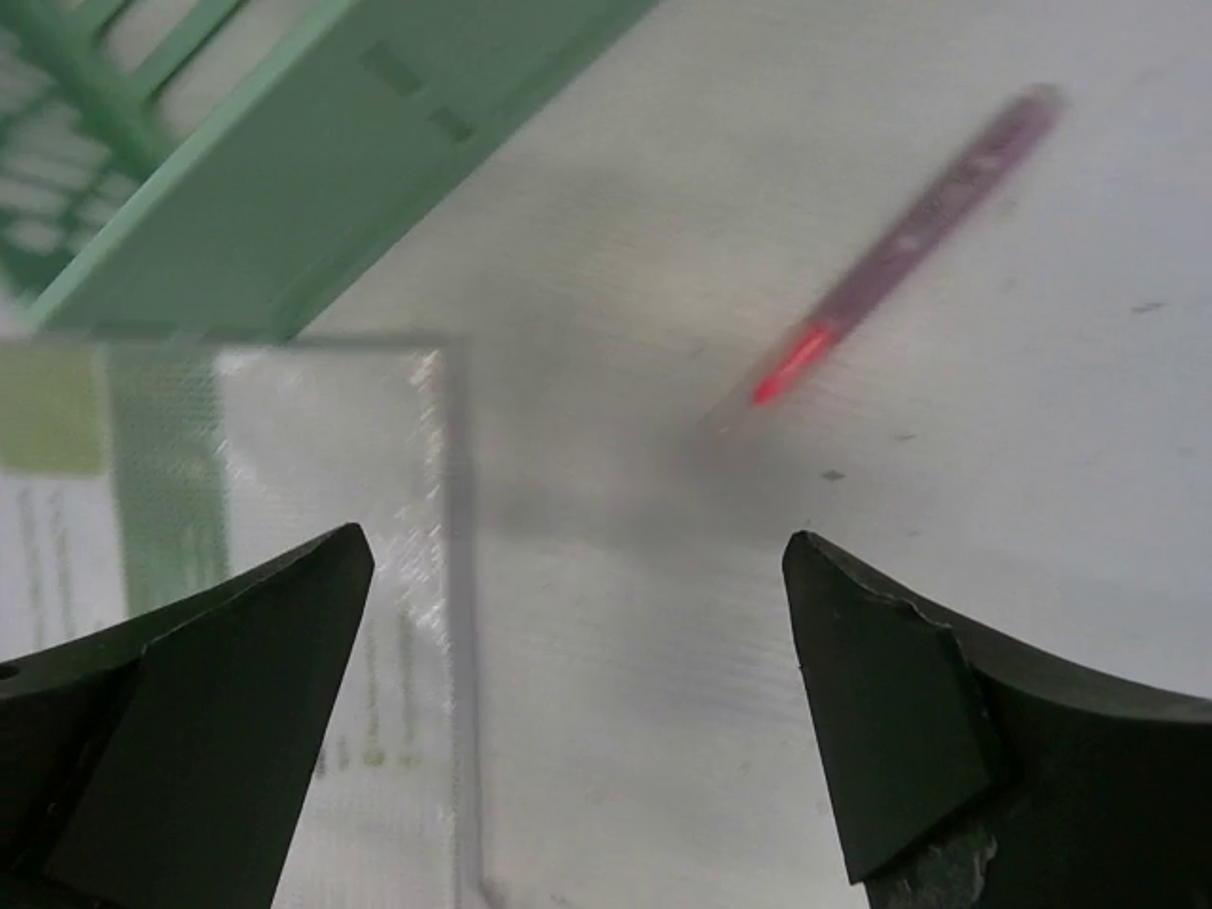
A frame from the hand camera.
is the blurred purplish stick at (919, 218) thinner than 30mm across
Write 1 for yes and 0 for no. 1
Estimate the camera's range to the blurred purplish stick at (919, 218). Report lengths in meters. 0.193m.
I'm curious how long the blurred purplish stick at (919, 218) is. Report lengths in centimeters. 12.0cm.
